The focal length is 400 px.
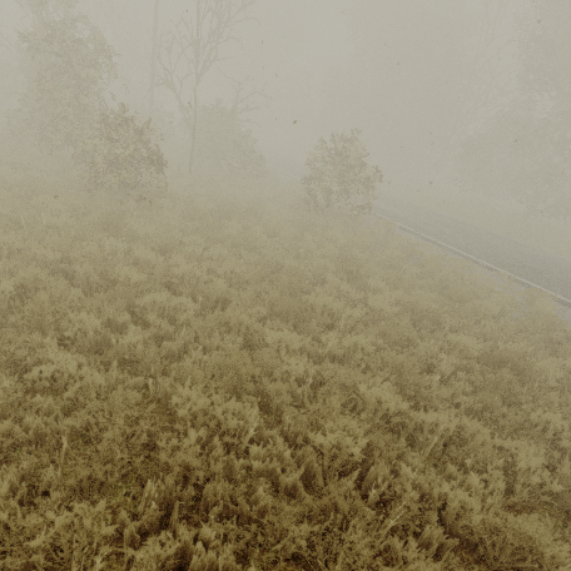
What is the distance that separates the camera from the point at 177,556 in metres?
3.03

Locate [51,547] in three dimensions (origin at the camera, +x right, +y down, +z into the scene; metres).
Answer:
(-1.82, 2.04, 2.77)

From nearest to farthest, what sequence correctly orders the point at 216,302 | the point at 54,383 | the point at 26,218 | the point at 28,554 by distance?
the point at 28,554
the point at 54,383
the point at 216,302
the point at 26,218

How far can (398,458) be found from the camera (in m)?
4.89

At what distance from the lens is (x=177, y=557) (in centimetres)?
303

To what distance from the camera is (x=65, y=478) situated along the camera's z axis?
3.55m

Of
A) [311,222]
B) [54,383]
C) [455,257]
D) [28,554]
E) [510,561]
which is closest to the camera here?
[28,554]

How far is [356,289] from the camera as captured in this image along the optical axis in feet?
31.4

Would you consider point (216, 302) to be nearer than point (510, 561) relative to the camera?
No

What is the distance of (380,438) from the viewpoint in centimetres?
451

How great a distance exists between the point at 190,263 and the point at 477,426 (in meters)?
5.91

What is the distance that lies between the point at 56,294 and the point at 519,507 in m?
6.42

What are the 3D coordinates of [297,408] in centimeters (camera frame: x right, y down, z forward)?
(15, 173, 545)

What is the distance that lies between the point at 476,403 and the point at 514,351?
1731mm

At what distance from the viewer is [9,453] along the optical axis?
3603mm

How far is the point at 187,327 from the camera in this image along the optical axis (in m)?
6.30

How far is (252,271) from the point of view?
27.0 ft

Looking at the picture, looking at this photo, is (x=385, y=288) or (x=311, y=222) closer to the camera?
(x=385, y=288)

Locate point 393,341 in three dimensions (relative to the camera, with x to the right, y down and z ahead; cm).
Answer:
(196, 107, 754)

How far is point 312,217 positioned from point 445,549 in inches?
500

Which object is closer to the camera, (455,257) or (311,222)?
(311,222)

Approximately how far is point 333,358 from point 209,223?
5.86 metres
